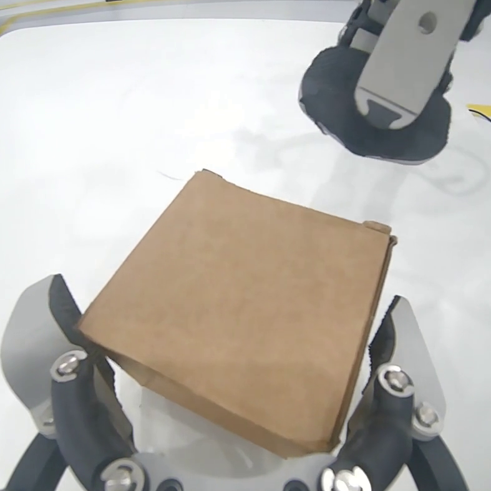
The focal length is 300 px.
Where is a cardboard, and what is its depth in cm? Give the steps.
Pixel: (242, 307)
Endpoints: (114, 274), (363, 350)
Apparent span = √((363 − 114)² + (350 − 274)²) = 260 px
True span ≈ 8.2 cm
Distance from the camera = focal length × true span ÷ apparent span = 300 × 8.2 ÷ 260 = 9.5 cm
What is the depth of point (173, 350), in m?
0.085
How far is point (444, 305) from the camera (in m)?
0.184
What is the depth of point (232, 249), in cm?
10.5
